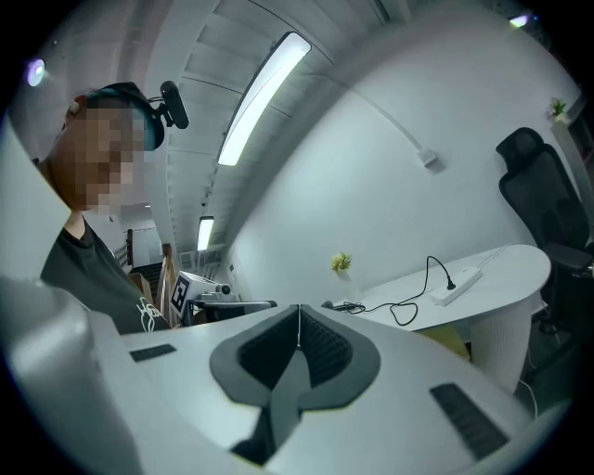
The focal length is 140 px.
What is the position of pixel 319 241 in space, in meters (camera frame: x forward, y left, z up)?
(1.288, -0.201, -0.045)

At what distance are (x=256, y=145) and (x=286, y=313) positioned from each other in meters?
1.969

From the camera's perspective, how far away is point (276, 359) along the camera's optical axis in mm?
77

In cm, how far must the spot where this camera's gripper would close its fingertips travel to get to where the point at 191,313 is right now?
16.9

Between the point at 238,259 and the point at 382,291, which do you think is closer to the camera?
the point at 382,291

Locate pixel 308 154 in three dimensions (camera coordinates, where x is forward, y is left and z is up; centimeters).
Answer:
(123.0, -10.1, 79.3)

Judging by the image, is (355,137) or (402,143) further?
(355,137)

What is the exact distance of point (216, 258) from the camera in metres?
3.854

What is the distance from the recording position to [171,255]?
2048 millimetres

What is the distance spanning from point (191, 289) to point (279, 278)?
1732 mm

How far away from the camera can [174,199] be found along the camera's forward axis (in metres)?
1.616

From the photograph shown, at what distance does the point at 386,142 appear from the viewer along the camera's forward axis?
0.753 m

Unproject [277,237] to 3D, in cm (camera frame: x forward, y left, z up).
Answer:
(173.9, 25.2, -1.4)

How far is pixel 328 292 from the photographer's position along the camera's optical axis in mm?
1290

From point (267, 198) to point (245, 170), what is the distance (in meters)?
0.608

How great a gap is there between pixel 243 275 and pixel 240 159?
7.104ft

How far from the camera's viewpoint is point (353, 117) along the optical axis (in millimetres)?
866

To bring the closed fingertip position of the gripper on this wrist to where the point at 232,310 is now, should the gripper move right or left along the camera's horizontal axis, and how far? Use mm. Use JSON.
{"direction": "left", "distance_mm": 78}

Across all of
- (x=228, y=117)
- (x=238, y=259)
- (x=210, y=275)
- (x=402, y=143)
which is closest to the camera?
(x=402, y=143)

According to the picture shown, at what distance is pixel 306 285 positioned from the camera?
1.488 meters

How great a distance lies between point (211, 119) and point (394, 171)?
1662 millimetres

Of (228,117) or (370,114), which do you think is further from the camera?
(228,117)

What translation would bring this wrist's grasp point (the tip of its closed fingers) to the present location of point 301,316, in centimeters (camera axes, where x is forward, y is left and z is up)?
(-0.6, -0.9, -0.9)

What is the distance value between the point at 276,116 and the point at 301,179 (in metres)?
0.837

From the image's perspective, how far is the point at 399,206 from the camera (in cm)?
78.3

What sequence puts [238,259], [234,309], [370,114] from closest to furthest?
1. [234,309]
2. [370,114]
3. [238,259]

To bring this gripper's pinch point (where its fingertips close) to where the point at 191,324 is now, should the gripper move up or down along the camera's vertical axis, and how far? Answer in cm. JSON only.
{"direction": "down", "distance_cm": 7.3}
